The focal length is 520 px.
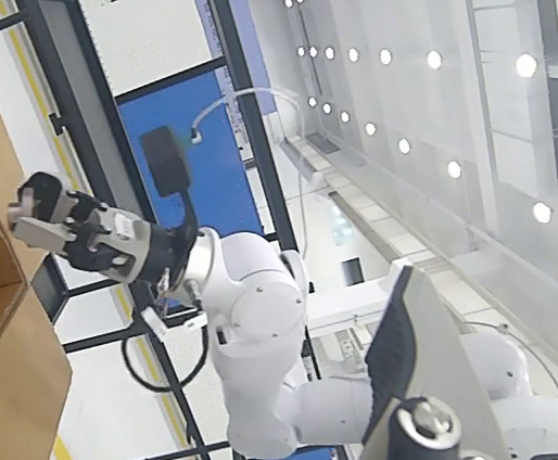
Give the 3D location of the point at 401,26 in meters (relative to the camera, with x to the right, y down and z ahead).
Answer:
(1.290, -2.196, 6.119)

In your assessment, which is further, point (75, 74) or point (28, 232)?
point (75, 74)

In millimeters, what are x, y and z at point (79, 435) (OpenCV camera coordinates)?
(-945, 1005, 2350)

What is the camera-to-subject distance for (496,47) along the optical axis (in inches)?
208.95

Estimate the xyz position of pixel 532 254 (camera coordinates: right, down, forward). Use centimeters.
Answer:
(247.2, 25.0, 582.1)

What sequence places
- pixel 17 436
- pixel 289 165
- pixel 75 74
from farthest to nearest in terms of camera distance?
pixel 289 165 → pixel 75 74 → pixel 17 436

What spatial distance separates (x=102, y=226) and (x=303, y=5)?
670.6 cm

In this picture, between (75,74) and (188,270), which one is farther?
(75,74)

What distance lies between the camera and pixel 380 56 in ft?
21.480

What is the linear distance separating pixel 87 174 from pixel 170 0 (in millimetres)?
2257

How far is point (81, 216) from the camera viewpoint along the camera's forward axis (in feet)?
1.541

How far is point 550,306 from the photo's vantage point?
18.378ft

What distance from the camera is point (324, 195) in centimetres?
658.9

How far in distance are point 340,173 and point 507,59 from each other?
2196 mm

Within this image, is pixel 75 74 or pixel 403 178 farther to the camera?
pixel 403 178

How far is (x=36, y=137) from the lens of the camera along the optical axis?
2918mm

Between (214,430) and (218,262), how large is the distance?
3.397 m

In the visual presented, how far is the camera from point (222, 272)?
494mm

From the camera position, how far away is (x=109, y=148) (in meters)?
1.148

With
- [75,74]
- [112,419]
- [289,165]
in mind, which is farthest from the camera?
[289,165]

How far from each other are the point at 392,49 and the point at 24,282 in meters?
6.417

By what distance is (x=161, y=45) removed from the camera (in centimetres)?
299.8

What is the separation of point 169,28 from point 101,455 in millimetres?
2392
